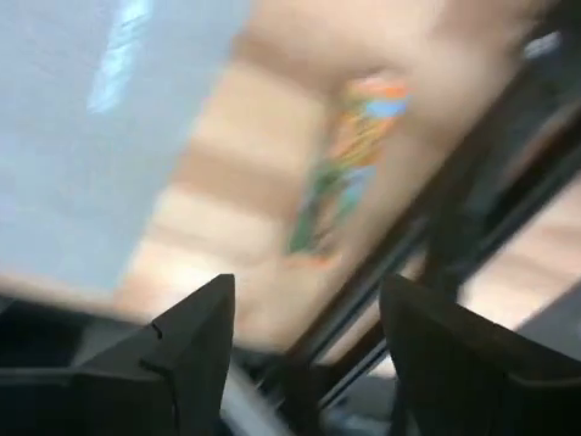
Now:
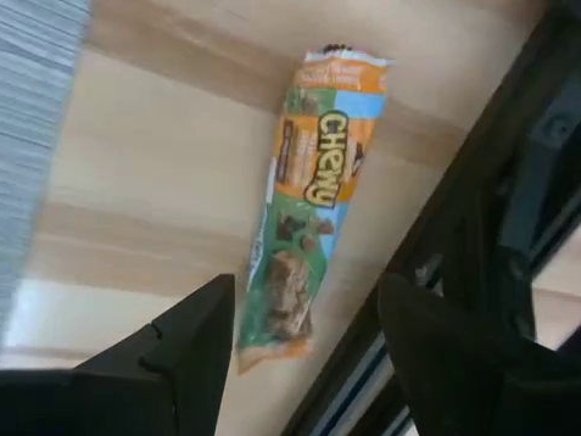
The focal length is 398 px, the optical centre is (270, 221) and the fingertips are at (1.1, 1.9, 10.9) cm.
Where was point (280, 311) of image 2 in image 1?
[316, 234]
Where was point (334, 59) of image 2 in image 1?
[368, 81]
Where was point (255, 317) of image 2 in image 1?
[301, 234]
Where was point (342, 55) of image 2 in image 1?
[373, 80]
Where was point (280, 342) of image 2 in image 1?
[316, 254]
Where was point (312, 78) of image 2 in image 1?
[354, 91]
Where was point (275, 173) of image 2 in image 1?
[324, 142]
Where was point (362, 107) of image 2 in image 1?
[379, 112]
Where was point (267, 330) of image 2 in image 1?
[308, 243]
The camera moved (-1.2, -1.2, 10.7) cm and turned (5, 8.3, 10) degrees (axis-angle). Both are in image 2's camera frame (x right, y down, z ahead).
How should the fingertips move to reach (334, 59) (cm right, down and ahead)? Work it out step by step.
Match in image 1: (368, 81)
Lens distortion: small
With the camera's turn undone = (368, 81) rotated by (-5, -8.3, -10) degrees = (286, 112)
Disparity in y = 112 - 59 = 53 px
Pixels from centre = 112 - 221 = -109 px
Depth = (focal length · move down - pixels from centre · move ahead) / disparity = (398 · (-1.2) - (-109) · 10.7) / 53 = (-477.6 - (-1166.3)) / 53 = 688.7 / 53 = 13.0 cm
Right of the camera = (x - centre x) · depth / focal length = (334 - 270) · 13.0 / 398 = 2.1 cm
Down from the camera = (y - centre y) · depth / focal length = (59 - 221) · 13.0 / 398 = -5.3 cm
Offset = (right, down, depth) - fingertips = (2.1, -5.3, 13.0) - (1.1, 1.9, 10.9) = (1.0, -7.2, 2.1) cm
Between the fingers? no
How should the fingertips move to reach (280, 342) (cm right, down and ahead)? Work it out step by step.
Match in image 1: (316, 254)
Lens distortion: small
With the camera's turn undone = (316, 254) rotated by (-5, -8.3, -10) degrees = (267, 285)
Disparity in y = 285 - 342 = -57 px
Pixels from centre = 285 - 221 = 64 px
Depth = (focal length · move down - pixels from centre · move ahead) / disparity = (398 · (-1.2) - 64 · 10.7) / (-57) = (-477.6 - 684.8) / (-57) = -1162.4 / (-57) = 20.4 cm
Right of the camera = (x - centre x) · depth / focal length = (280 - 270) · 20.4 / 398 = 0.5 cm
Down from the camera = (y - centre y) · depth / focal length = (342 - 221) · 20.4 / 398 = 6.2 cm
Offset = (right, down, depth) - fingertips = (0.5, 6.2, 20.4) - (1.1, 1.9, 10.9) = (-0.6, 4.3, 9.5) cm
Between the fingers? no
